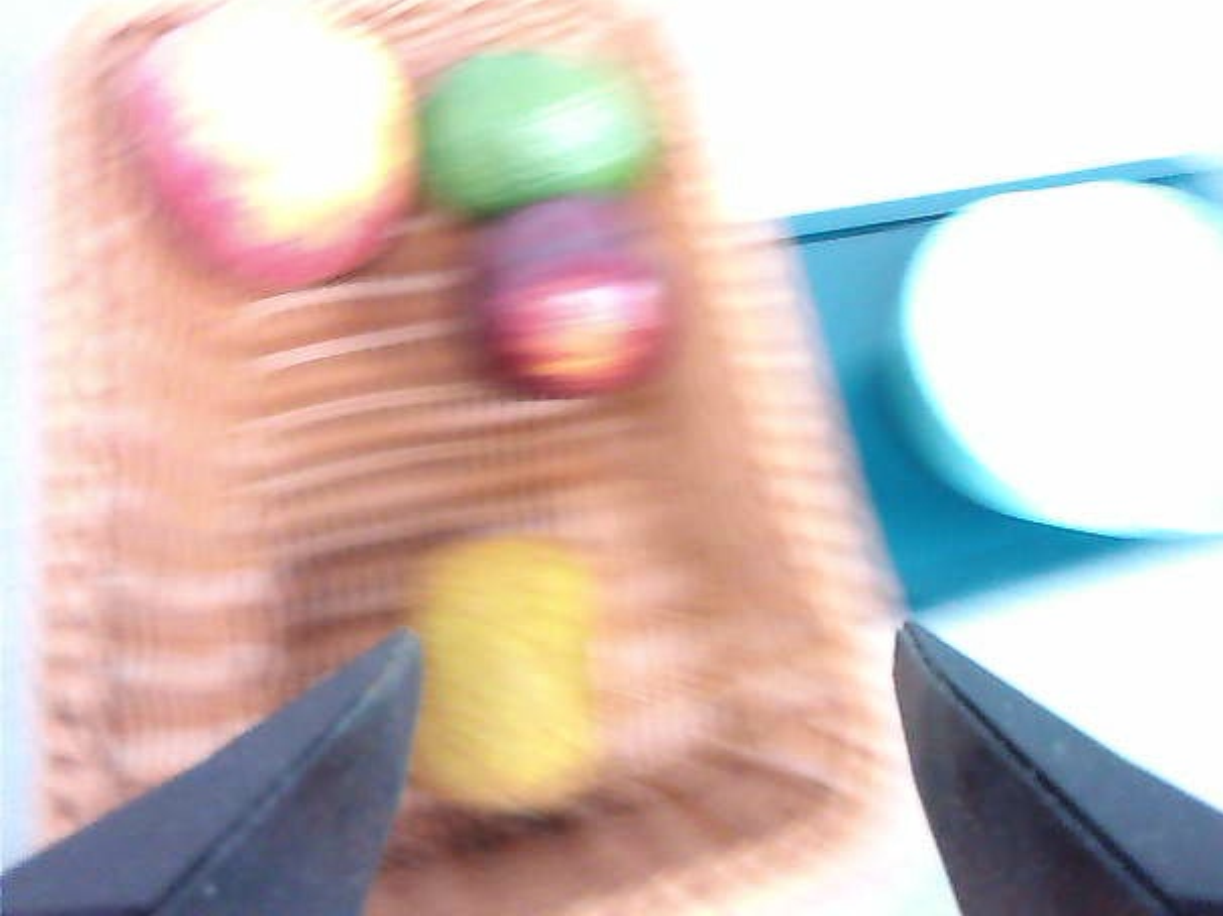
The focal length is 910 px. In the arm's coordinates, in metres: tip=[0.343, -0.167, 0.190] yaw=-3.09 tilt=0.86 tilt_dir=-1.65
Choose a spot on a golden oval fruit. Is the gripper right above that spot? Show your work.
Golden oval fruit: pixel (507, 670)
Spot straight below the gripper: (586, 797)
Offset right in the picture: about -0.024 m
Offset up in the picture: about 0.023 m
Picture right, in the arm's axes = (cos(yaw), sin(yaw)) = (cos(-3.09), sin(-3.09)) = (-0.999, -0.052)
Picture up, in the arm's axes = (-sin(yaw), cos(yaw)) = (0.052, -0.999)
Move = offset right * picture right + offset up * picture up = -0.024 * (-0.999, -0.052) + 0.023 * (0.052, -0.999) = (0.025, -0.022) m
Goal = tip + move = (0.343, -0.167) + (0.025, -0.022) = (0.368, -0.189) m
Length of the move = sqrt(0.025^2 + (-0.022)^2) = 0.033 m
Lined up (within 0.02 m)? 0.033 >= 0.02, so no
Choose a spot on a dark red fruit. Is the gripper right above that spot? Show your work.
Dark red fruit: pixel (576, 297)
Spot straight below the gripper: (586, 797)
Offset right in the picture: about -0.012 m
Offset up in the picture: about 0.123 m
Picture right, in the arm's axes = (cos(yaw), sin(yaw)) = (cos(-3.09), sin(-3.09)) = (-0.999, -0.052)
Picture up, in the arm's axes = (-sin(yaw), cos(yaw)) = (0.052, -0.999)
Move = offset right * picture right + offset up * picture up = -0.012 * (-0.999, -0.052) + 0.123 * (0.052, -0.999) = (0.018, -0.122) m
Goal = tip + move = (0.343, -0.167) + (0.018, -0.122) = (0.361, -0.289) m
Length of the move = sqrt(0.018^2 + (-0.122)^2) = 0.123 m
Lined up (within 0.02 m)? 0.123 >= 0.02, so no
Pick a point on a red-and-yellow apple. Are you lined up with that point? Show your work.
Red-and-yellow apple: pixel (273, 140)
Spot straight below the gripper: (586, 797)
Offset right in the picture: about -0.095 m
Offset up in the picture: about 0.155 m
Picture right, in the arm's axes = (cos(yaw), sin(yaw)) = (cos(-3.09), sin(-3.09)) = (-0.999, -0.052)
Picture up, in the arm's axes = (-sin(yaw), cos(yaw)) = (0.052, -0.999)
Move = offset right * picture right + offset up * picture up = -0.095 * (-0.999, -0.052) + 0.155 * (0.052, -0.999) = (0.103, -0.150) m
Goal = tip + move = (0.343, -0.167) + (0.103, -0.150) = (0.446, -0.317) m
Length of the move = sqrt(0.103^2 + (-0.150)^2) = 0.182 m
Lined up (within 0.02 m)? 0.182 >= 0.02, so no
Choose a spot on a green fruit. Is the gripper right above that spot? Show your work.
Green fruit: pixel (535, 134)
Spot straight below the gripper: (586, 797)
Offset right in the picture: about -0.027 m
Offset up in the picture: about 0.180 m
Picture right, in the arm's axes = (cos(yaw), sin(yaw)) = (cos(-3.09), sin(-3.09)) = (-0.999, -0.052)
Picture up, in the arm's axes = (-sin(yaw), cos(yaw)) = (0.052, -0.999)
Move = offset right * picture right + offset up * picture up = -0.027 * (-0.999, -0.052) + 0.180 * (0.052, -0.999) = (0.036, -0.178) m
Goal = tip + move = (0.343, -0.167) + (0.036, -0.178) = (0.379, -0.345) m
Length of the move = sqrt(0.036^2 + (-0.178)^2) = 0.182 m
Lined up (within 0.02 m)? 0.182 >= 0.02, so no
